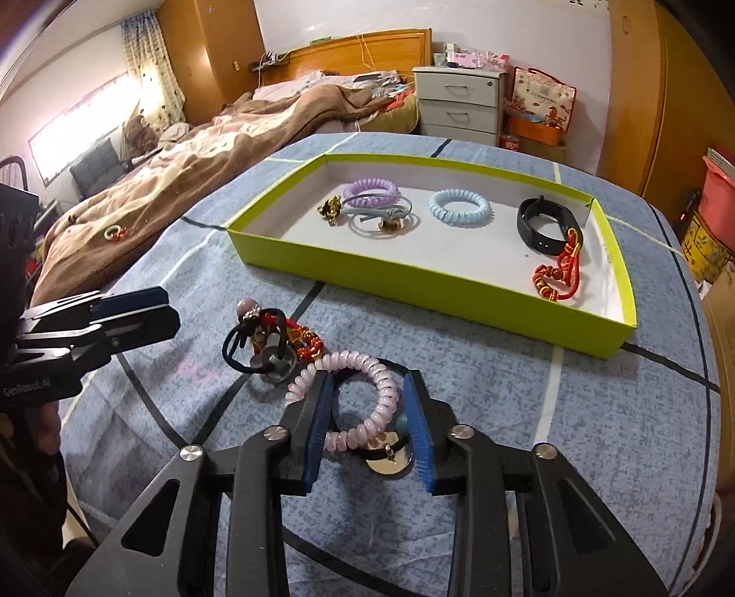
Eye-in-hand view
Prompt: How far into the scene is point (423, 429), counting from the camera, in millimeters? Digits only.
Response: 80

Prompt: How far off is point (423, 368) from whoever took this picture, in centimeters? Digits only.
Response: 14.0

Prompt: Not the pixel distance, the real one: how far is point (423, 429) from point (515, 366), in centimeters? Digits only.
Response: 8.0

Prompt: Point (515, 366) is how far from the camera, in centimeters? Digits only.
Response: 13.2

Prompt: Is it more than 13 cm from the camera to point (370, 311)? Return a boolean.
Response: true

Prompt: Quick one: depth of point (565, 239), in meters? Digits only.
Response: 0.182

